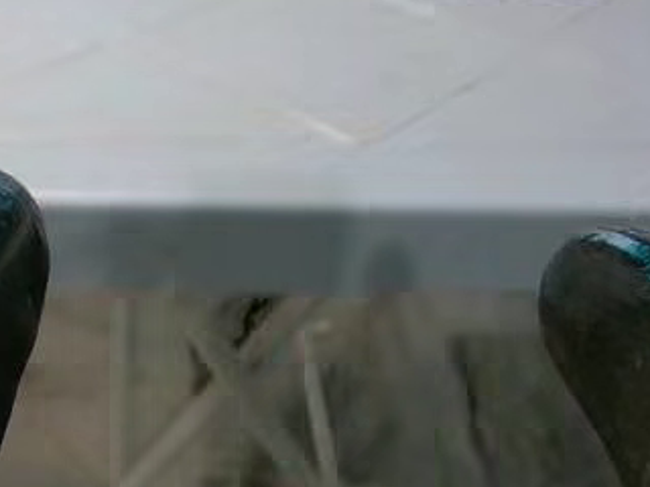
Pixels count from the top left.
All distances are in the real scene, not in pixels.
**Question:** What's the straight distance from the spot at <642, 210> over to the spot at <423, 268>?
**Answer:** 3.0 inches

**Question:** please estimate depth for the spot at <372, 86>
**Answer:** 12.4 inches

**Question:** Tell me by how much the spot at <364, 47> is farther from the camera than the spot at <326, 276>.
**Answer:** 3.2 inches

